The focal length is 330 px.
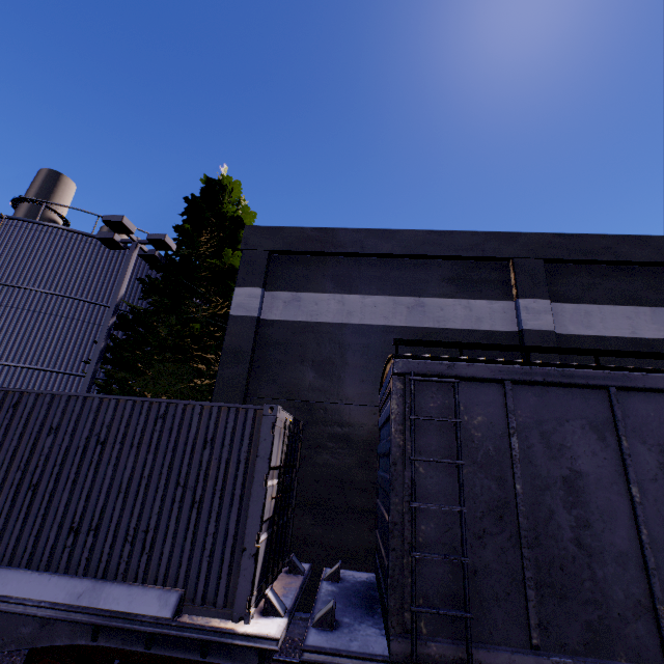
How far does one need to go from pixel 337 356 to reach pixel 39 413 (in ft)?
22.6

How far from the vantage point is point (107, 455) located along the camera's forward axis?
4.98 metres

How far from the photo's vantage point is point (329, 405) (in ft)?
31.7

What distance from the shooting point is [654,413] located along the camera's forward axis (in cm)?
430

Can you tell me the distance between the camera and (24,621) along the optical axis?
421cm

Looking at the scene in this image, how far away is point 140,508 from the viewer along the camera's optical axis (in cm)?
466

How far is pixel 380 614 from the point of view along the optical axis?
182 inches

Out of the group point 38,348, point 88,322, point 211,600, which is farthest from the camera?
point 88,322

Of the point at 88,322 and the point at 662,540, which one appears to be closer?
the point at 662,540

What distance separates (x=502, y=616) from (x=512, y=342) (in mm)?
7756

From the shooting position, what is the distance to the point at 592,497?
4016 millimetres

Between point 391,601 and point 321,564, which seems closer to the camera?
point 391,601

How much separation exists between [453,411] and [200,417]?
3.71 m

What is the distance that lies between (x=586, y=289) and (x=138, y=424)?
41.0 feet

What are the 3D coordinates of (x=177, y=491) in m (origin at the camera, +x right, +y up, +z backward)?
(-2.18, -2.26, -4.70)

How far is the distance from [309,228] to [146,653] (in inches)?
424

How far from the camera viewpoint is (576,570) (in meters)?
3.77

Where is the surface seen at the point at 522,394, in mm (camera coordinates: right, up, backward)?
(2578, -850, -4496)

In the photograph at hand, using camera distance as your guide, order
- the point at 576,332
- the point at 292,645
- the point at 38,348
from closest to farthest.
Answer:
the point at 292,645, the point at 576,332, the point at 38,348

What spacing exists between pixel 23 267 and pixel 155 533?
48.3ft

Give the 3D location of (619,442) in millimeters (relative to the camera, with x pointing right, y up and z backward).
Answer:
(3625, -1391, -4180)

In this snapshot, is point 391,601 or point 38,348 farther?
point 38,348

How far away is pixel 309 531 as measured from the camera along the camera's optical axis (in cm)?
855
